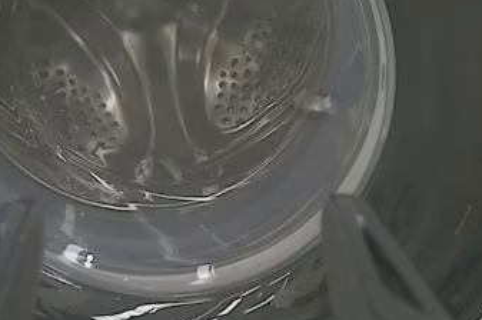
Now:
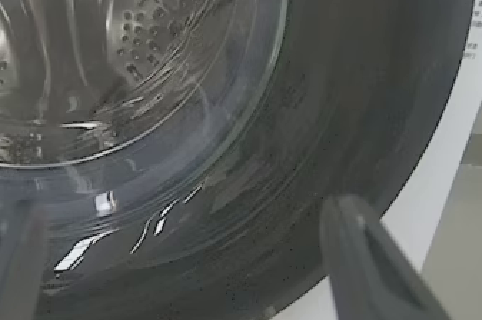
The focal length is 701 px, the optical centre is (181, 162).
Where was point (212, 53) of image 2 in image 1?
[305, 105]
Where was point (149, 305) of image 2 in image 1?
out of view
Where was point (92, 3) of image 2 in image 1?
[191, 65]
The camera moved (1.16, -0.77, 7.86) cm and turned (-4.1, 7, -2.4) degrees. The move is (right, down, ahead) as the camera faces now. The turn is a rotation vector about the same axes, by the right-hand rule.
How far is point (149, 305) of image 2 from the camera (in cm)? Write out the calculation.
In image 1: out of view, so can't triangulate
Estimated depth ~ 44.7 cm
